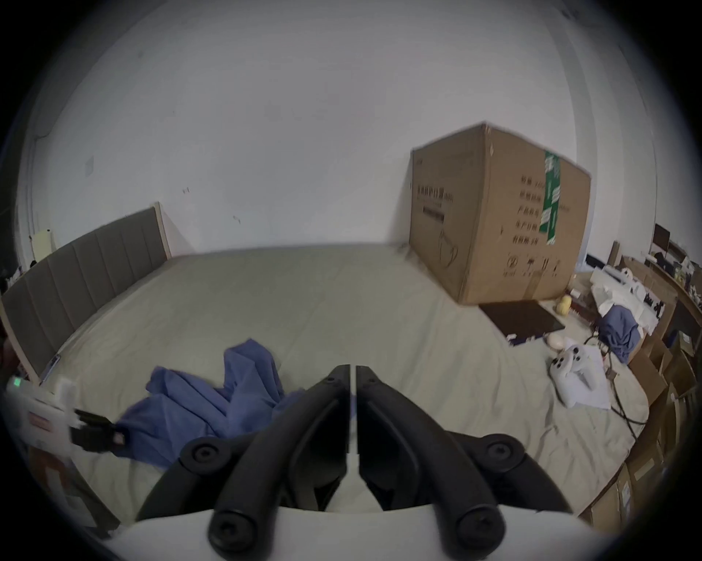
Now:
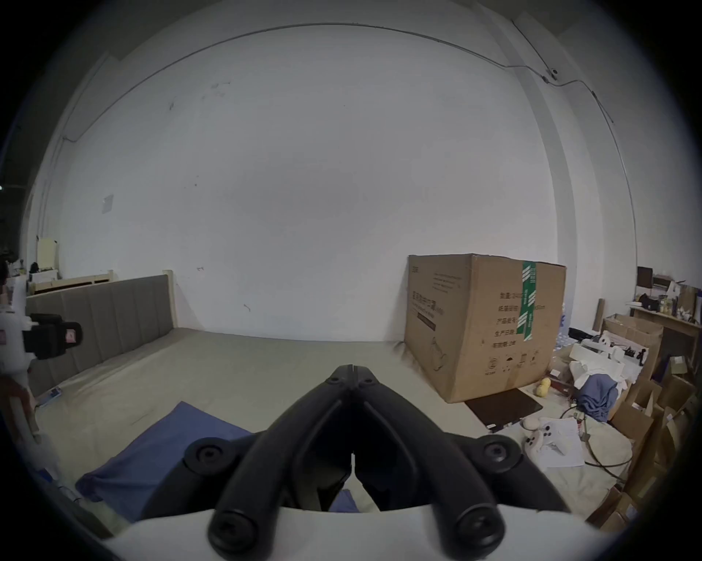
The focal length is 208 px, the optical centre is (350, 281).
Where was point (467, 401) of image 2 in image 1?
[482, 305]
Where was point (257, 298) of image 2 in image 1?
[247, 207]
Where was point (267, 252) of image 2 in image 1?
[252, 156]
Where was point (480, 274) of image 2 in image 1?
[496, 148]
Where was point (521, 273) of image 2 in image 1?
[544, 162]
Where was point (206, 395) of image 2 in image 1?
[189, 310]
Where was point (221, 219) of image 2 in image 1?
[201, 135]
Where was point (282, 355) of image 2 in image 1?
[274, 261]
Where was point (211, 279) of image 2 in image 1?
[198, 198]
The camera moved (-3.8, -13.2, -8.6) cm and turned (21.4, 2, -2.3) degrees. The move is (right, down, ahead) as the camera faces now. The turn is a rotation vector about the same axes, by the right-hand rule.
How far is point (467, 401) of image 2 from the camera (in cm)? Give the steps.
Match in image 1: (482, 305)
Lens distortion: too large to triangulate
Depth by eye ≈ 56.3 cm
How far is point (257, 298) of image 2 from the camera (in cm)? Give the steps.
Match in image 1: (247, 207)
Lens distortion: too large to triangulate
Depth by eye ≈ 111.2 cm
